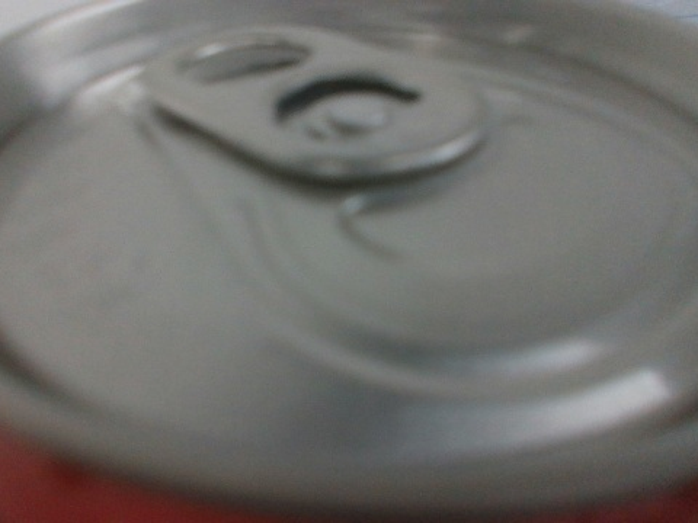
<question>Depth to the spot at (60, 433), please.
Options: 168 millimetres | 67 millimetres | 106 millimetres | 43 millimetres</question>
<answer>168 millimetres</answer>
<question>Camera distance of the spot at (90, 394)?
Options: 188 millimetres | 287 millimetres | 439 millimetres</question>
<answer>188 millimetres</answer>
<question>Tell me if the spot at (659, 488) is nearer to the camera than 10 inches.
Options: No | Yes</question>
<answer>Yes</answer>
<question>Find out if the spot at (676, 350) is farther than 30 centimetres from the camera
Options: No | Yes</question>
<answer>No</answer>
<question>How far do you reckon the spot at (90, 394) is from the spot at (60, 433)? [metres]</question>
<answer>0.021 metres.</answer>
